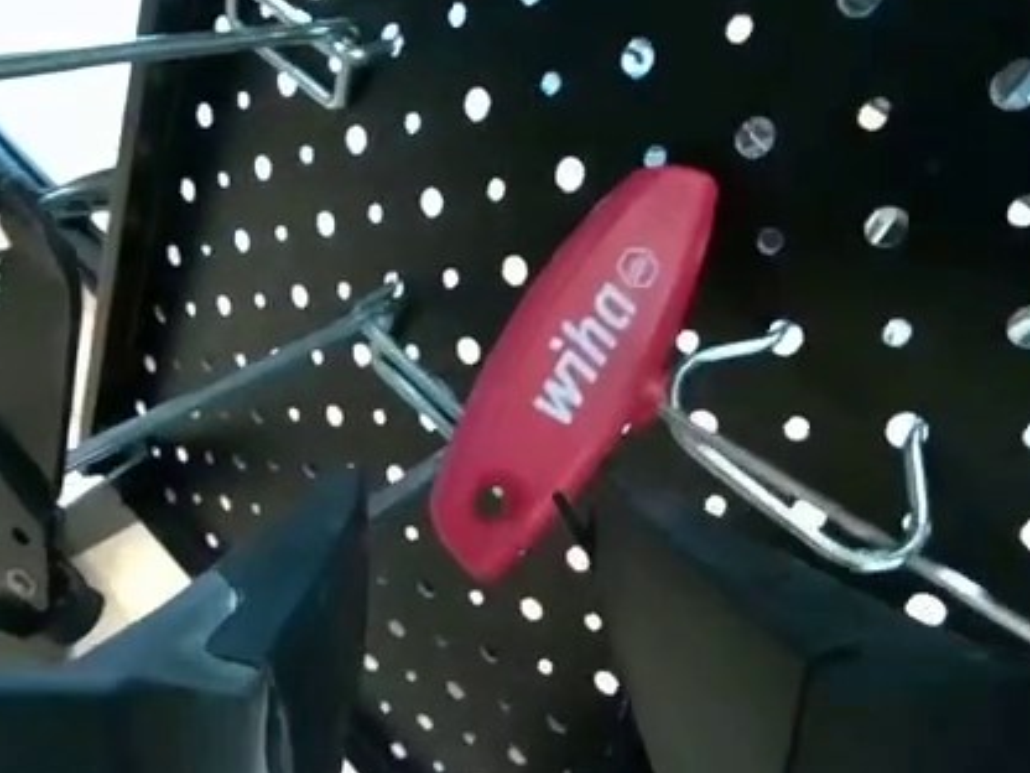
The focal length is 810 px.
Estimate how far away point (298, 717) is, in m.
0.068
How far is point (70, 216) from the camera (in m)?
0.432
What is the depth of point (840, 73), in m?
0.125
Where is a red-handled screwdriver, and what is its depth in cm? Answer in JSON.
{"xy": [580, 372], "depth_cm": 12.5}
